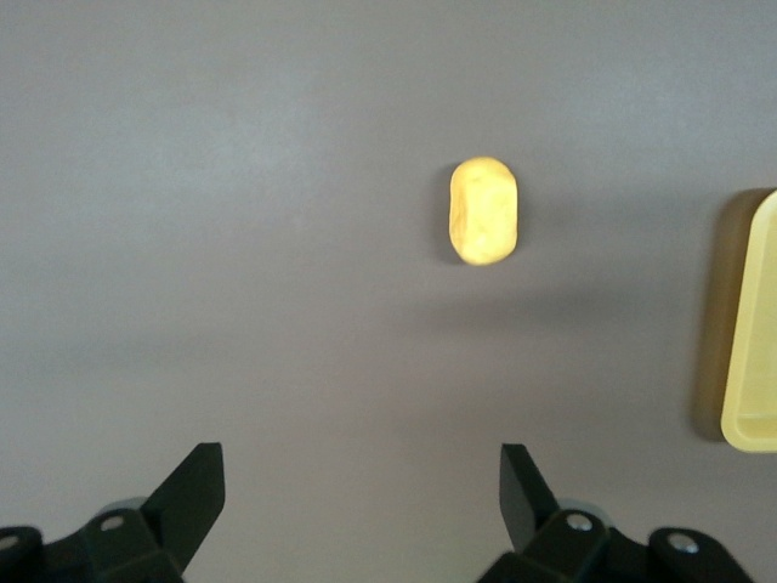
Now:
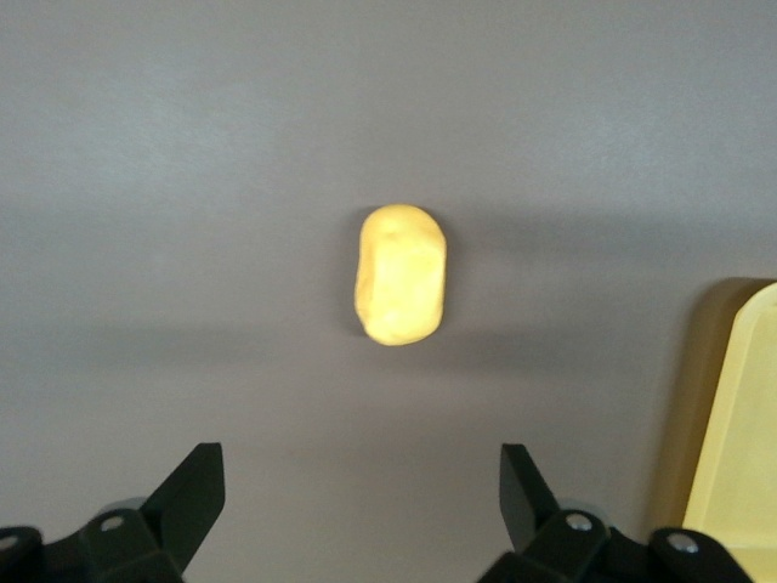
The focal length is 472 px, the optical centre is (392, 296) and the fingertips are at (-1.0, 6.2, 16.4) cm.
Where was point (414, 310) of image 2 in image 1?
[498, 232]
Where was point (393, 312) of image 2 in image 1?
[483, 237]
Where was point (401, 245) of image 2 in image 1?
[484, 186]
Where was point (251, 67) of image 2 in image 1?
[357, 68]
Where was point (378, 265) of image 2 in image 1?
[468, 202]
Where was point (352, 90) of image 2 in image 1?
[433, 75]
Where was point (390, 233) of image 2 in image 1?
[475, 178]
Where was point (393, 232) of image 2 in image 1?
[477, 177]
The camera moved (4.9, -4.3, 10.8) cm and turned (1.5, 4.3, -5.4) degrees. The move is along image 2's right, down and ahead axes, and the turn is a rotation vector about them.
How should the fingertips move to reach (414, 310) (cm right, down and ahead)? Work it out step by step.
Same point in image 1: (498, 232)
Lens distortion: small
Without the rotation = (498, 232) rotated by (-1.5, -4.3, 5.4) degrees = (466, 254)
Shift in y = 254 - 310 = -56 px
Pixels from centre = 254 - 296 = -42 px
Depth = (focal length · move down - pixels from centre · move ahead) / shift = (472 · (-4.3) - (-42) · 10.8) / (-56) = (-2029.6 - (-453.6)) / (-56) = -1576 / (-56) = 28.1 cm
Right of the camera = (x - centre x) · depth / focal length = (414 - 392) · 28.1 / 472 = 1.3 cm
Down from the camera = (y - centre y) · depth / focal length = (310 - 296) · 28.1 / 472 = 0.8 cm
From the fingertips = (right, down, depth) - fingertips = (1.3, 0.8, 28.1) - (-1.0, 6.2, 16.4) = (2.3, -5.4, 11.7) cm
Between the fingers? no
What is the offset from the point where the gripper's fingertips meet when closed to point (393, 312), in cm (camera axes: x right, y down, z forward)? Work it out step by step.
Same point in image 1: (483, 237)
Lens distortion: small
Without the rotation = (483, 237) rotated by (-1.5, -4.3, 5.4) degrees = (451, 257)
Shift in x = 451 - 393 = 58 px
Pixels from centre = 451 - 392 = 59 px
Depth = (focal length · move right - pixels from centre · move ahead) / shift = (472 · 4.9 - 59 · 10.8) / 58 = (2312.8 - 637.2) / 58 = 1675.6 / 58 = 28.9 cm
Right of the camera = (x - centre x) · depth / focal length = (393 - 392) · 28.9 / 472 = 0.1 cm
Down from the camera = (y - centre y) · depth / focal length = (312 - 296) · 28.9 / 472 = 1.0 cm
From the fingertips = (right, down, depth) - fingertips = (0.1, 1.0, 28.9) - (-1.0, 6.2, 16.4) = (1.1, -5.2, 12.5) cm
Between the fingers? no
